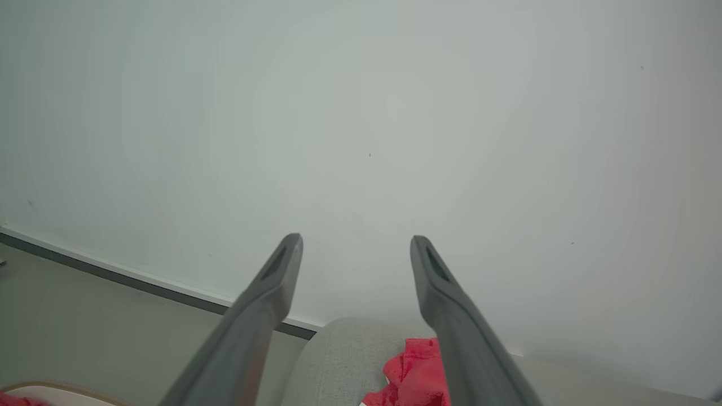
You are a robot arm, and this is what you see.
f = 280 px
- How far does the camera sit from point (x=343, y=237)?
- About 71.1cm.
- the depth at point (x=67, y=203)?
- About 72.9cm.
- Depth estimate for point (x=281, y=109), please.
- About 60.0cm.
